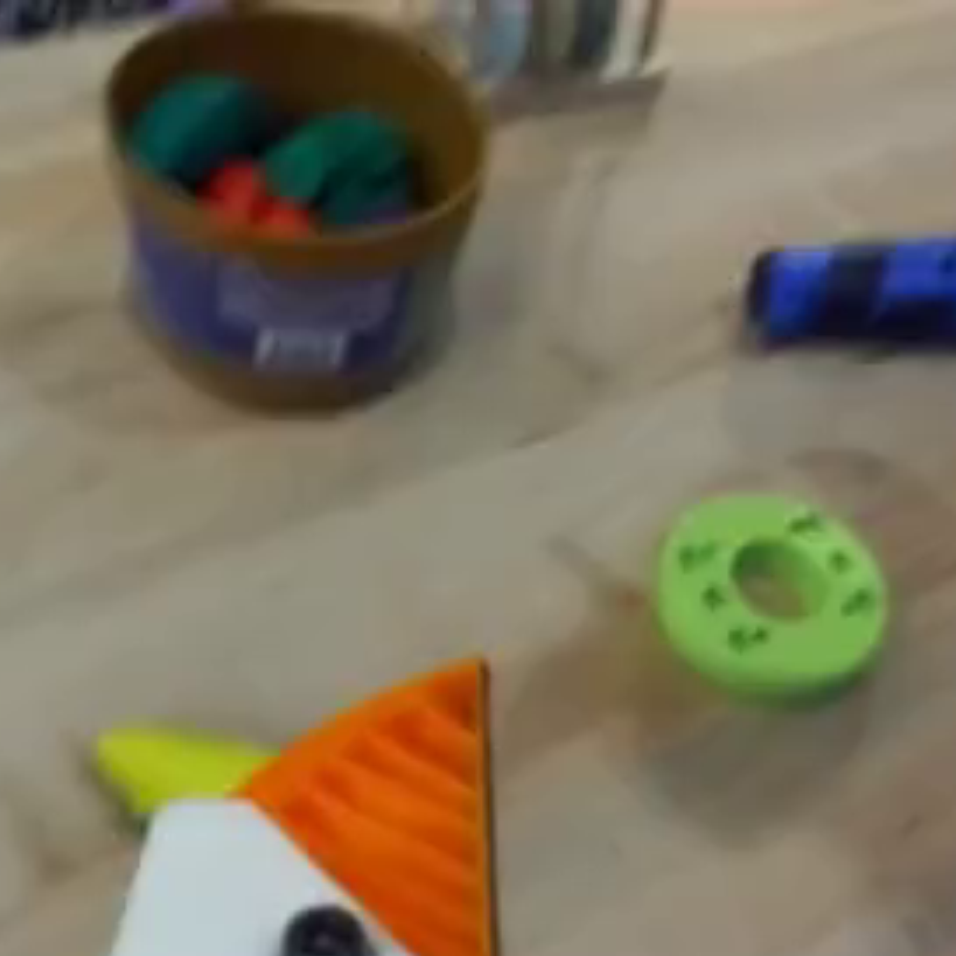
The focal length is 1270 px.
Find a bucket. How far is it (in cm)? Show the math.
Location: (288, 316)
Edges: (124, 208), (474, 208)
Span in pixels = 474 - 124 = 350 px
Physical span ≈ 12.4 cm
Depth = focal length · physical span / span in pixels = 1270 · 12.4 / 350 = 45.0 cm
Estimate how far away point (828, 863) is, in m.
0.44
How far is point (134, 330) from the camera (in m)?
0.53
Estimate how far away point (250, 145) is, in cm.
50.7
